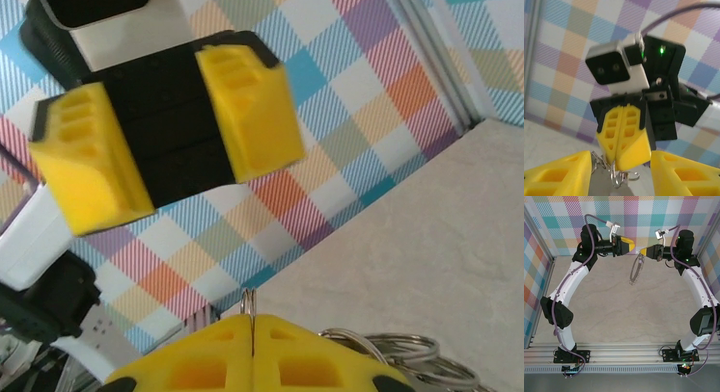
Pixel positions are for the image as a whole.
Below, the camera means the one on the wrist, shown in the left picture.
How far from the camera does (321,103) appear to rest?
780 millimetres

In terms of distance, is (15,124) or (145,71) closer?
(145,71)

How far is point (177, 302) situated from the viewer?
0.906m

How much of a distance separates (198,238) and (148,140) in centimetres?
69.2

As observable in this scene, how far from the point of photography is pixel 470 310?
515 millimetres

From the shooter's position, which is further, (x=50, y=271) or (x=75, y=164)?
(x=50, y=271)

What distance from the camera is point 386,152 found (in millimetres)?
852

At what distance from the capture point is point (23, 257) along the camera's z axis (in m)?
0.364

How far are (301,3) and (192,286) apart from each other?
0.651 m

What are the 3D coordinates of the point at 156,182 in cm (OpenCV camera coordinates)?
(-5.1, -0.6, 17.9)

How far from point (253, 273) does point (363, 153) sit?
1.239ft

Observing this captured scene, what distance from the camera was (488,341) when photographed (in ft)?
1.551

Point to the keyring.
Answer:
(248, 302)

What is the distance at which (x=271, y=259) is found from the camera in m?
0.905

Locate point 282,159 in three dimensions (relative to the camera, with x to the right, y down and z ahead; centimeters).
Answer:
(0.6, -1.1, 11.8)

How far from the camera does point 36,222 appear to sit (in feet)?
1.095

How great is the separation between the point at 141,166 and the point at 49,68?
0.127 metres

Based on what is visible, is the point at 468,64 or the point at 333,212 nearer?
the point at 468,64
